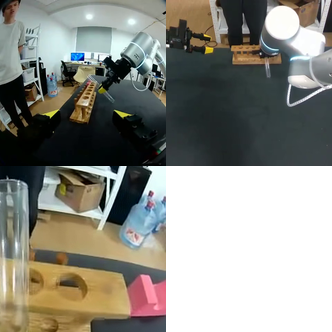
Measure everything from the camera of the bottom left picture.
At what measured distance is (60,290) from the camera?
0.104m

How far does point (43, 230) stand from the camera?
1.405 m

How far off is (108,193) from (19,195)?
60.31 inches

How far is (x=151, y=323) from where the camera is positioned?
219 millimetres

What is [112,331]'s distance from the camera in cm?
18.9

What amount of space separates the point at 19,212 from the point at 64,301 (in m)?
0.060

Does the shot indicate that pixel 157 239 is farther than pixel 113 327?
Yes

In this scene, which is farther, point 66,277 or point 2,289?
point 66,277

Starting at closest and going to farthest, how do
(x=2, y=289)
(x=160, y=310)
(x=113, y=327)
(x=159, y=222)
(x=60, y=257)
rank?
(x=2, y=289), (x=60, y=257), (x=113, y=327), (x=160, y=310), (x=159, y=222)

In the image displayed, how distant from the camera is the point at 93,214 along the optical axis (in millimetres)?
1569

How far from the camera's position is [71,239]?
1436mm

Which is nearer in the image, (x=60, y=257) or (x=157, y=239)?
(x=60, y=257)

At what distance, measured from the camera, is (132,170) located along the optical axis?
143.0cm

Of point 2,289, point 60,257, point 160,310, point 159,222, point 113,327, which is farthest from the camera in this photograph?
point 159,222

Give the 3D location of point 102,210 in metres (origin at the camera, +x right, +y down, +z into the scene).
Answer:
(0.212, -0.374, 1.691)

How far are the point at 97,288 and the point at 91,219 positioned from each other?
166.1 centimetres

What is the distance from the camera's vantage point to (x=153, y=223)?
1.490m

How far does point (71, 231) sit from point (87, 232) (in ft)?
0.529

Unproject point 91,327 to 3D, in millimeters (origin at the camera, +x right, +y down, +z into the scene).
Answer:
(15, 87, 183)

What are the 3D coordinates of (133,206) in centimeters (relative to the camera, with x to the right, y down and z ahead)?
(50.2, -39.0, 153.2)

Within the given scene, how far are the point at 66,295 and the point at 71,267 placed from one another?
0.072 feet

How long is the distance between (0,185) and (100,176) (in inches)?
60.85

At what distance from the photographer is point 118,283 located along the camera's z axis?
0.124 m
